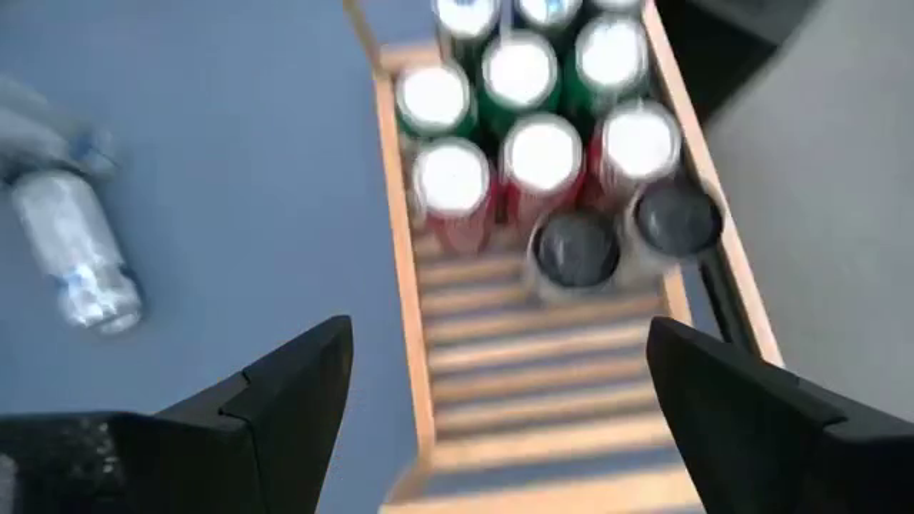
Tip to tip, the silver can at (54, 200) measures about 17.1 centimeters.
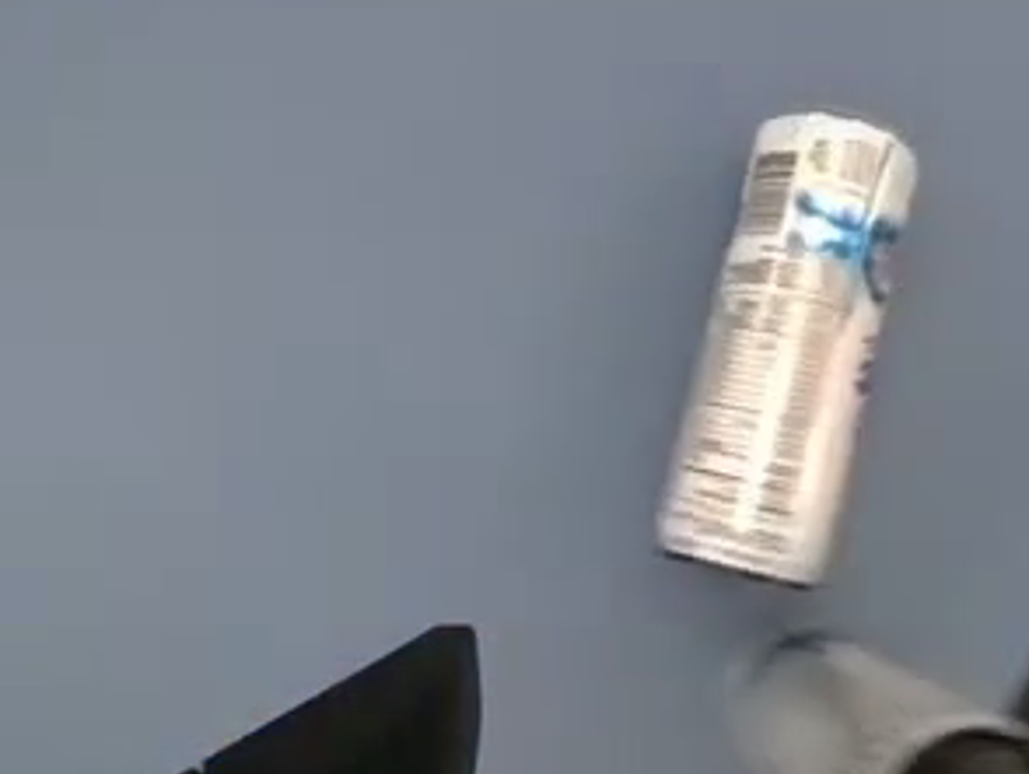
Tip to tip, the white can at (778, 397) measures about 14.7 centimeters.
